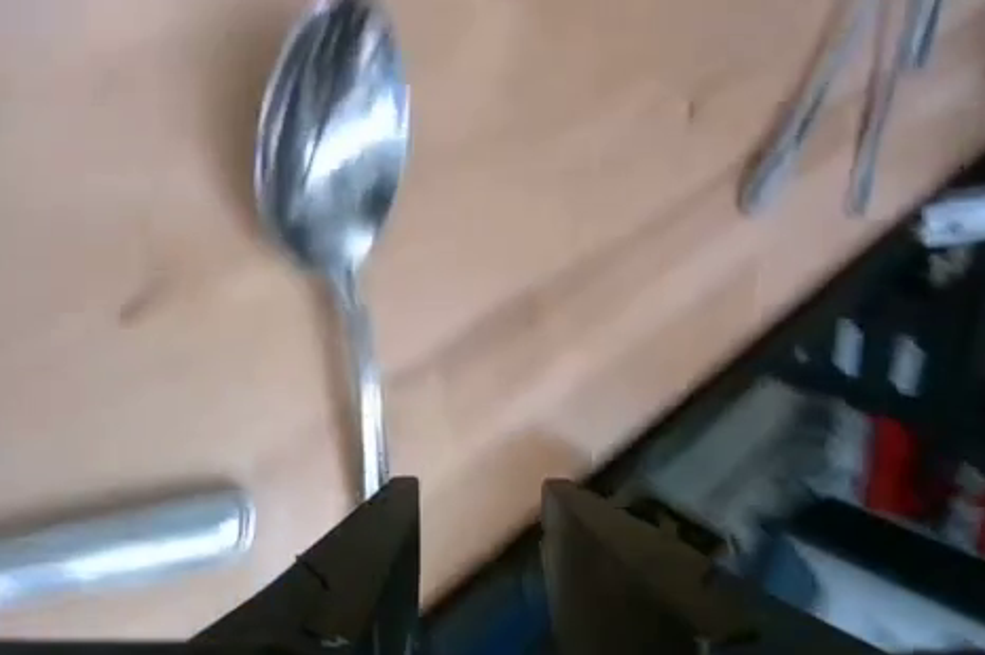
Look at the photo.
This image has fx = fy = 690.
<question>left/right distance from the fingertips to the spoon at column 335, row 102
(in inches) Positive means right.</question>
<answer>-0.9</answer>
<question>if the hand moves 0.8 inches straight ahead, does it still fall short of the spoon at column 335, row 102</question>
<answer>Yes.</answer>
